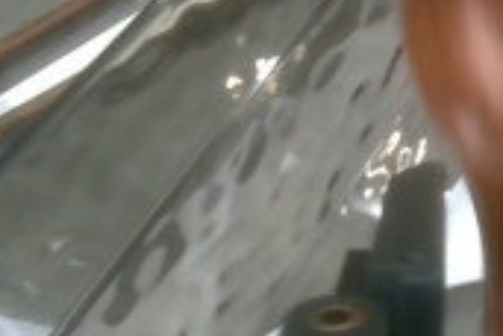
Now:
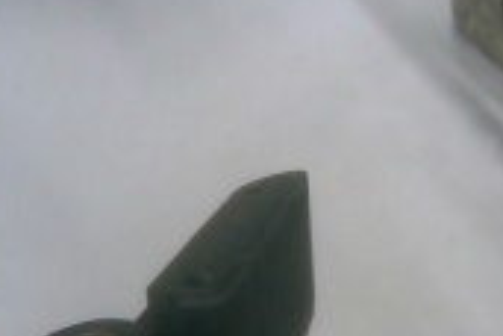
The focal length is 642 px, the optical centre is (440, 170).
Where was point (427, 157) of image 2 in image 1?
out of view
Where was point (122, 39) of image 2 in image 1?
out of view
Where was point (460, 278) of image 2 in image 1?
out of view
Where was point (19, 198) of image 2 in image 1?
out of view
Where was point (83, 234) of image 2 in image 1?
out of view
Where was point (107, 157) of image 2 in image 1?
out of view
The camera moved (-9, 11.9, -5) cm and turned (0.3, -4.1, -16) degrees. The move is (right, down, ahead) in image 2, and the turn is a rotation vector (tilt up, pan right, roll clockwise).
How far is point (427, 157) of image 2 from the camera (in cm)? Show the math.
Match in image 1: out of view, so can't triangulate
Estimated depth ~ 22.6 cm
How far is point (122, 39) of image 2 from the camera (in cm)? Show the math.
Match in image 1: out of view, so can't triangulate
Estimated depth ~ 25.7 cm
